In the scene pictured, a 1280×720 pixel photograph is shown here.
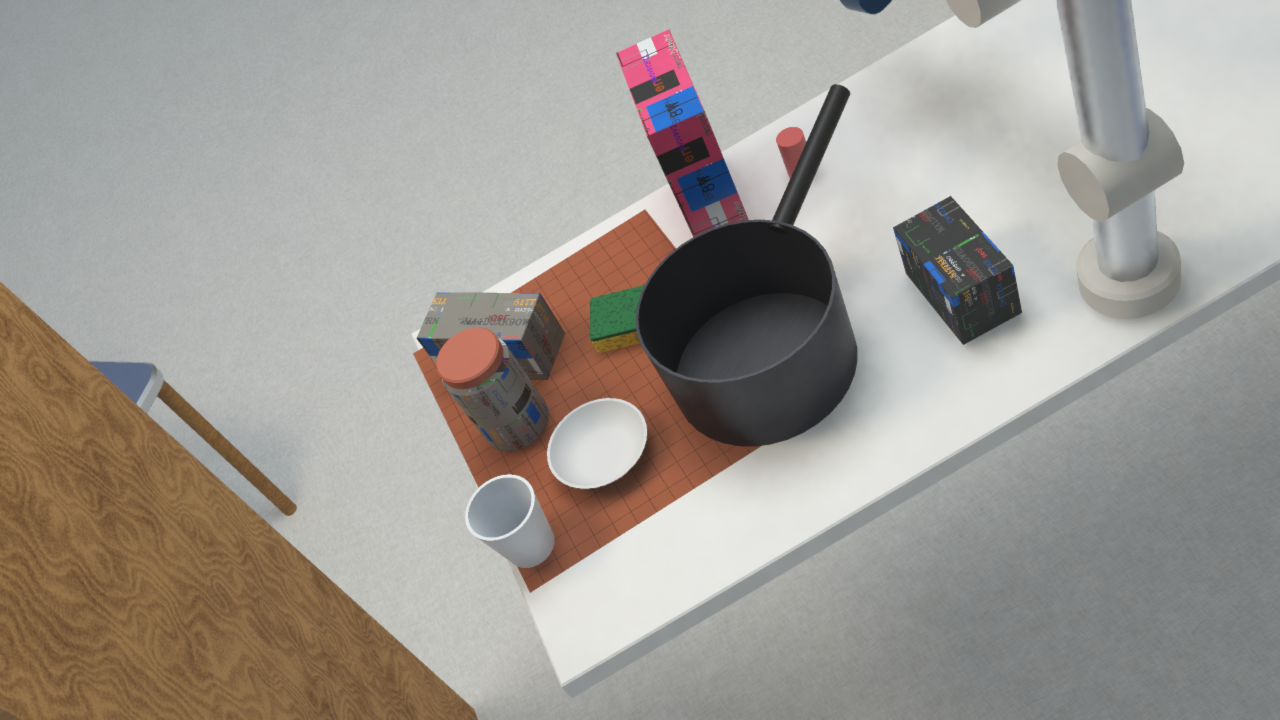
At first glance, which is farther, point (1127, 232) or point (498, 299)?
point (498, 299)

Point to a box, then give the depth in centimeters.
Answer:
(502, 316), 139.4 centimeters

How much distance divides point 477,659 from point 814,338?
1208mm

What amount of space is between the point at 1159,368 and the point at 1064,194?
862 millimetres

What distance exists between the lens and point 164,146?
3500 mm

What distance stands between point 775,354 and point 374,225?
1.845 m

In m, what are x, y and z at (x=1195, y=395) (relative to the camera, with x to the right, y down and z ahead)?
(0.871, 0.056, 2.022)

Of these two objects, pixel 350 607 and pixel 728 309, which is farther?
pixel 350 607

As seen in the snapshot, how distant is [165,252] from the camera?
3.201 metres

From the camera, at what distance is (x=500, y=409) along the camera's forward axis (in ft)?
4.306

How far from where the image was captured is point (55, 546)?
1106mm

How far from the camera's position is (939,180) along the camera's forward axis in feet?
4.590

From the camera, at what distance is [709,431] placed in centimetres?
128.0

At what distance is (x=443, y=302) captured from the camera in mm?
1439

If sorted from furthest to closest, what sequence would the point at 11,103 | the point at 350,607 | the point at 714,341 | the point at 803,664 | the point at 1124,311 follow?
1. the point at 11,103
2. the point at 803,664
3. the point at 350,607
4. the point at 714,341
5. the point at 1124,311

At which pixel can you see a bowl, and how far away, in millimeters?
(597,443), 1336 millimeters

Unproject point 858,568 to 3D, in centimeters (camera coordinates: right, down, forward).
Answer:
(34.6, 33.0, 204.1)

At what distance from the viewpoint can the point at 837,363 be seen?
123.7 cm

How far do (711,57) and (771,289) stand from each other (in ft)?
5.496
